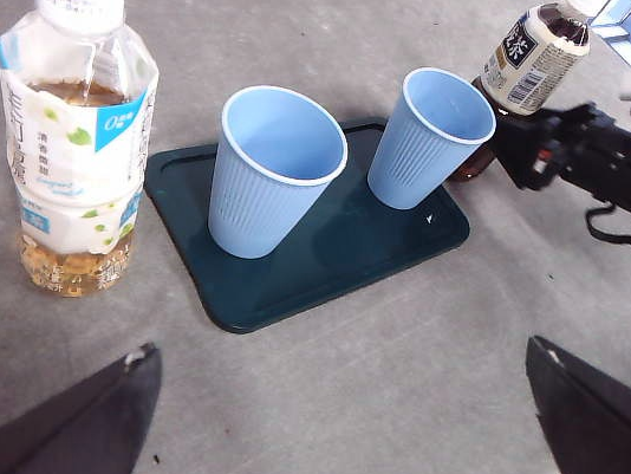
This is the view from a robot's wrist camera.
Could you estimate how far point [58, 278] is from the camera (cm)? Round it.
34
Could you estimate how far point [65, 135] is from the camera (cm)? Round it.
24
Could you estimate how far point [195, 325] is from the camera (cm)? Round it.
37
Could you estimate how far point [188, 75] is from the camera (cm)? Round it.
51
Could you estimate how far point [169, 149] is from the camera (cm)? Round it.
45
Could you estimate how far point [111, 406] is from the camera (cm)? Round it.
10
